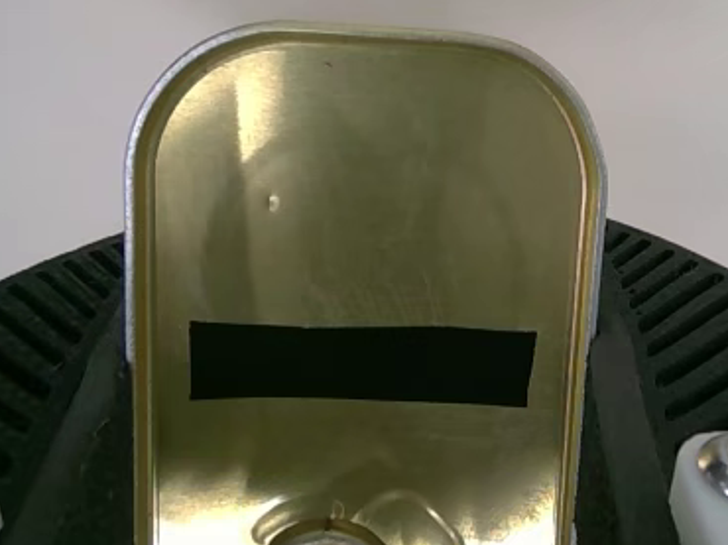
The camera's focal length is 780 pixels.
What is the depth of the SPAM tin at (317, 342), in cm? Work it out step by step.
Actual size ≈ 5.5 cm
Endpoints: (126, 342), (589, 342)
Size in the image = 589 - 126 = 463 px
Depth = focal length × actual size / size in the image = 780 × 5.5 / 463 = 9.3 cm
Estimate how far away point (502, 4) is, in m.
0.226
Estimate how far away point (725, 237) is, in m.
0.238
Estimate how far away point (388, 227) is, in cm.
9.3
